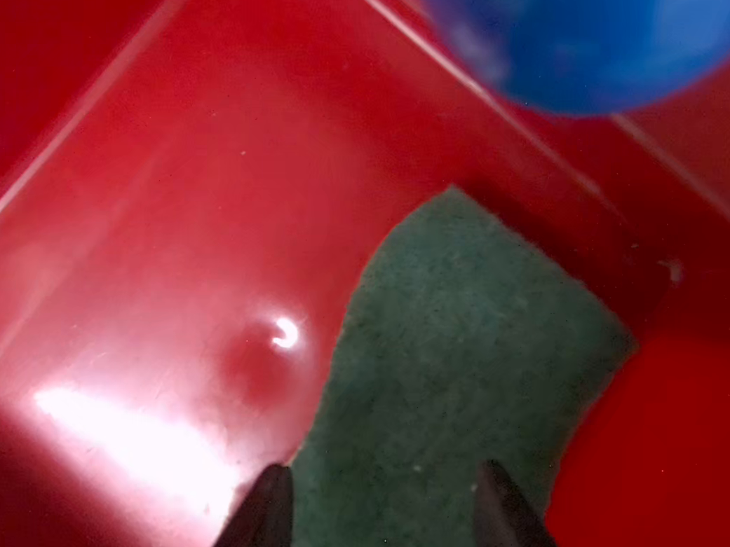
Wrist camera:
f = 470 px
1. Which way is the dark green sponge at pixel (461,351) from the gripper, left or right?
Hmm, right.
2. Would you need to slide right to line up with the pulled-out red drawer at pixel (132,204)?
no
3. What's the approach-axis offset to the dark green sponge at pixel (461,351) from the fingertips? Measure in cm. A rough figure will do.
Roughly 5 centimetres.
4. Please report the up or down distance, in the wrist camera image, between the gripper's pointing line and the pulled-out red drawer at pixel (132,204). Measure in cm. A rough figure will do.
3 centimetres up in the tool frame.
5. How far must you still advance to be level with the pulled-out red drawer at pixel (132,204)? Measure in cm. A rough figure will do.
7 centimetres or so.
